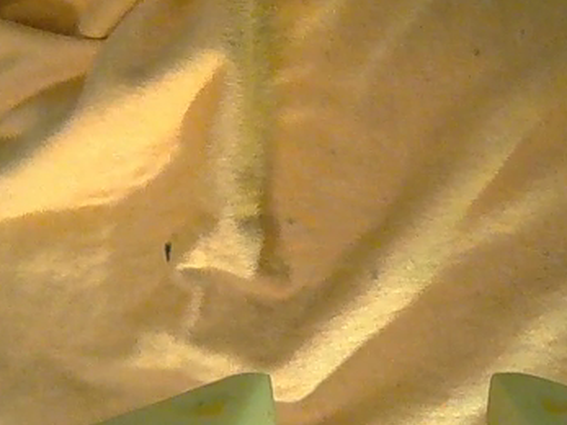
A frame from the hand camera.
[INFO] deeper object, pixel column 298, row 286 vs pixel column 443, row 79: pixel column 298, row 286
[INFO] lens-to-pixel column 229, row 159 distance: 21.1 centimeters
[INFO] Distance (pixel column 157, row 416, pixel column 298, row 286): 13.3 centimeters
[INFO] depth of pixel column 157, row 416: 8.0 centimeters
